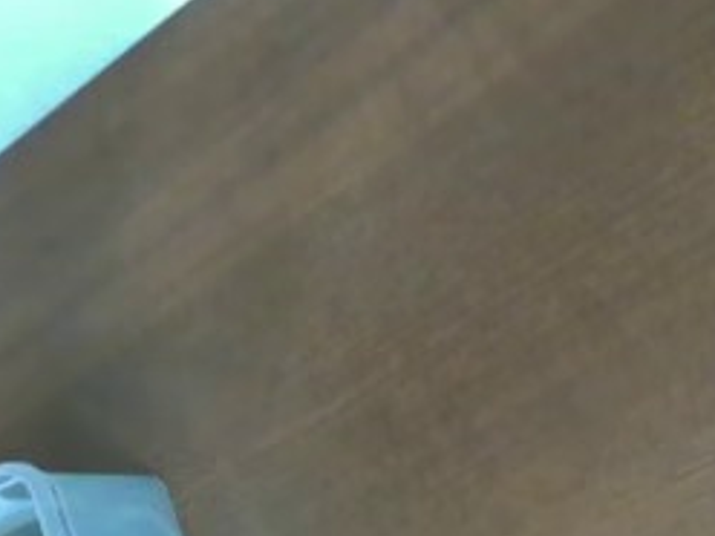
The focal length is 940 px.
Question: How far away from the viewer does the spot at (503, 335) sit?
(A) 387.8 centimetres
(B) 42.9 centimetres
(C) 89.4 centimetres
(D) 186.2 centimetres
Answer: (B)

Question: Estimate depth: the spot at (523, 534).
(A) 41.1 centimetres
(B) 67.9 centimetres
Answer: (A)

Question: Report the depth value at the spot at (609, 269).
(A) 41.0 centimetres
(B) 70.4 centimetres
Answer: (A)

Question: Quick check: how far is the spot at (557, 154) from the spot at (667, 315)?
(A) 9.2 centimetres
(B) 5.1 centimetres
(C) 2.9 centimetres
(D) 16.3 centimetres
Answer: (A)

